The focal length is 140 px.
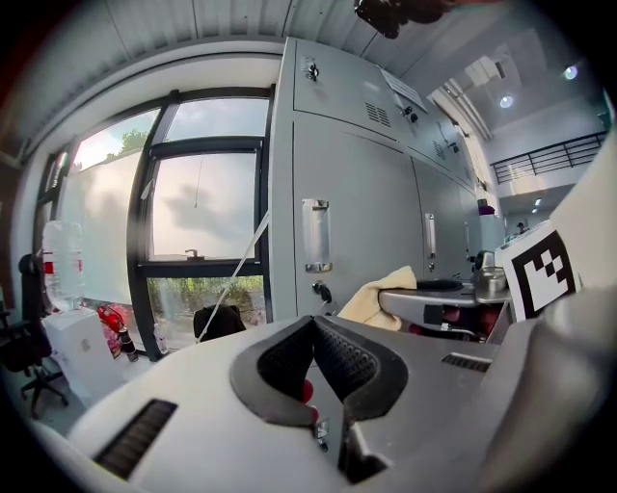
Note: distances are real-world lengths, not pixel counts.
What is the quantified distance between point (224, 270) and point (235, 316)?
284mm

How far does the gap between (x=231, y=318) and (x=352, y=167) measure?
0.786 m

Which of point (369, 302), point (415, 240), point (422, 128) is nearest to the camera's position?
point (369, 302)

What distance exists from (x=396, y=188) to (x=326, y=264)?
0.215 metres

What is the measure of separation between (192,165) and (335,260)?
3.652ft

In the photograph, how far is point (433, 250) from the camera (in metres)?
0.288

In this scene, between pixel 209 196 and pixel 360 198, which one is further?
pixel 209 196

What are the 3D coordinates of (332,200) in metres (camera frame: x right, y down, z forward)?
(0.035, -0.069, 0.216)

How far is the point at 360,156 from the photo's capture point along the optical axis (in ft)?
0.774

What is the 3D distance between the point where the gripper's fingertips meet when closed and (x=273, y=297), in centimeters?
9.9

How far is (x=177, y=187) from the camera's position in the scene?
71.7 cm

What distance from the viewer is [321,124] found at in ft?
0.711

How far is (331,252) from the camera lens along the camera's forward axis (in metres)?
0.213

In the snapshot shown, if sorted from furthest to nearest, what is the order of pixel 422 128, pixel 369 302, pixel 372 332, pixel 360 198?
pixel 422 128
pixel 360 198
pixel 369 302
pixel 372 332

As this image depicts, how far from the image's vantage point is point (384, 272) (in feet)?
0.792

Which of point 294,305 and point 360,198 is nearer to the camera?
point 294,305

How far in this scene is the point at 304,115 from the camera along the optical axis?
0.684 feet

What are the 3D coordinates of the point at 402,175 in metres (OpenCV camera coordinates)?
(0.202, -0.152, 0.267)

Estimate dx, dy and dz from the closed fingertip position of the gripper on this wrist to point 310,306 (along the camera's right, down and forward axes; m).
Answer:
(-0.006, 0.036, 0.092)

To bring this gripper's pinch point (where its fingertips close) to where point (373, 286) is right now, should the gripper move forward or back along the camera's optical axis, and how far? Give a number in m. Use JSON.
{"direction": "forward", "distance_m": 0.046}

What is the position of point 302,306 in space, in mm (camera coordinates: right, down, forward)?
(-10, 87, 198)

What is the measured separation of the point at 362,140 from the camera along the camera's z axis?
0.241 m

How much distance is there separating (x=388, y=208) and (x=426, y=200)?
0.488 ft

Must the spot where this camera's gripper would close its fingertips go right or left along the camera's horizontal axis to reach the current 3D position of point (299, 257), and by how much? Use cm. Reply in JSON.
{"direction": "left", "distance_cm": 2.2}

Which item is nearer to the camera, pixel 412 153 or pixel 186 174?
pixel 412 153

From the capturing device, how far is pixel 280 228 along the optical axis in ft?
0.633

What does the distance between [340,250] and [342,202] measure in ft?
0.249
